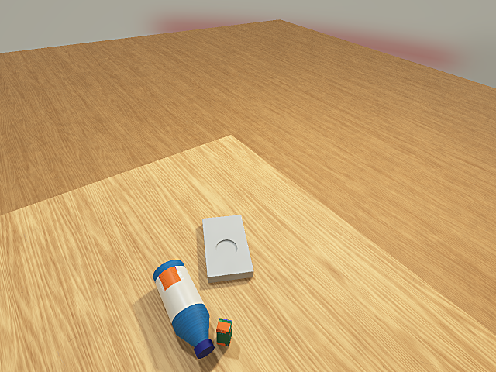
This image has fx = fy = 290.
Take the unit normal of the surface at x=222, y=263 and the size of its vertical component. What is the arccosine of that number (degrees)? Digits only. 0
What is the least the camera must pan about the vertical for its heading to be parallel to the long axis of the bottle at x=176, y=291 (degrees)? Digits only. 34
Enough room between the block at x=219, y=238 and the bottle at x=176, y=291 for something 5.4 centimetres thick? no
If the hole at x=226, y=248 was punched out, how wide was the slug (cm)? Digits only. 4.6
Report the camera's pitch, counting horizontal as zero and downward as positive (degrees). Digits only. 41
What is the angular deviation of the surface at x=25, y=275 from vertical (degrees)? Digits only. 90
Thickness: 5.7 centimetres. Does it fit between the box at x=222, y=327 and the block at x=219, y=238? yes
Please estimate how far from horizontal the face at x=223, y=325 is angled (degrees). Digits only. 0
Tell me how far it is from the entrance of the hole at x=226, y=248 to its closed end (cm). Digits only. 0.4
